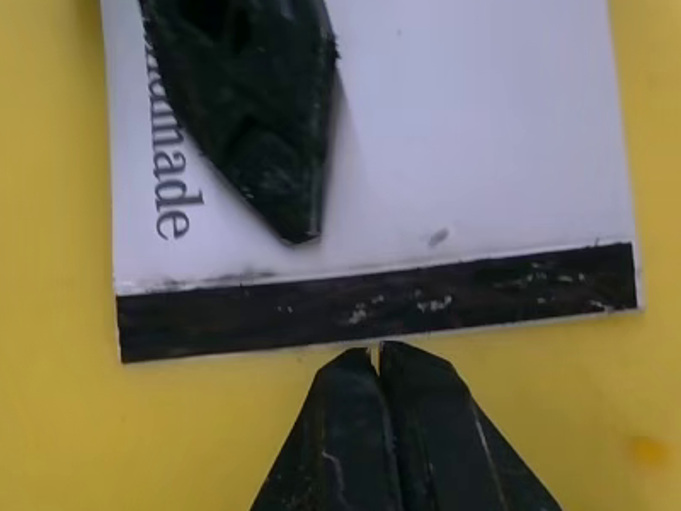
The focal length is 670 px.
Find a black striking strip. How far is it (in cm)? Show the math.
Position in the image: (577, 281)
Edges: (120, 331), (634, 276)
Apparent size = sqrt((634 - 120)^2 + (331 - 276)^2) = 517 px
True size: about 8.5 cm
Distance = focal length * true size / apparent size = 670 * 8.5 / 517 = 11.0 cm
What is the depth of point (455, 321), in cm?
10.7
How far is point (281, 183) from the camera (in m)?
0.10
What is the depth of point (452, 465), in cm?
6.8
